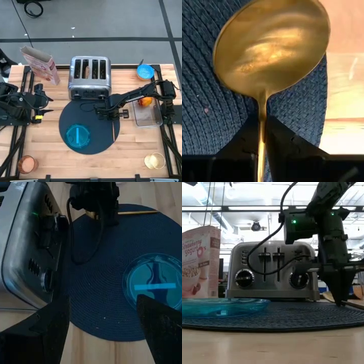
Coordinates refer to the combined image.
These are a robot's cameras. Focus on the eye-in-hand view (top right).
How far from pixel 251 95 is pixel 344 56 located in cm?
6.0

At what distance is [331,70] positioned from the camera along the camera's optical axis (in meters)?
0.108

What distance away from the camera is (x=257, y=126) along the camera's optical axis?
85 millimetres

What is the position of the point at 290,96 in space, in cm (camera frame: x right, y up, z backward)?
(1.0, -0.4, -10.4)

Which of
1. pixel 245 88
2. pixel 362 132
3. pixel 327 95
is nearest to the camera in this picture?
pixel 245 88

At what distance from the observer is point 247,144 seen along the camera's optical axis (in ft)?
0.212

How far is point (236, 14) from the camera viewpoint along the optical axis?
0.257 feet

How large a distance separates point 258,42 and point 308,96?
0.046m

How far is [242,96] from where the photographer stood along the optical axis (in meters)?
0.098

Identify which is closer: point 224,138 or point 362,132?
point 224,138

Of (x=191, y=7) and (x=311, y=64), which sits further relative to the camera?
(x=311, y=64)

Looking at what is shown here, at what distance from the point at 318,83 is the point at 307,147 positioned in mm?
49

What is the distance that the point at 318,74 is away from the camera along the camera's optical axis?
10.2 centimetres

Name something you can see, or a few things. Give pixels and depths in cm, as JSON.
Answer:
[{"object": "gold spoon", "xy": [271, 45], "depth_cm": 8.8}]

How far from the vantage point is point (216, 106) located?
9.6 centimetres

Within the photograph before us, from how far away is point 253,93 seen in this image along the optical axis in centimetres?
9.6

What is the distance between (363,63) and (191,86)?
0.105 metres

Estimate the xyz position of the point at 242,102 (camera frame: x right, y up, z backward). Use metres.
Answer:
(-0.019, -0.007, -0.099)
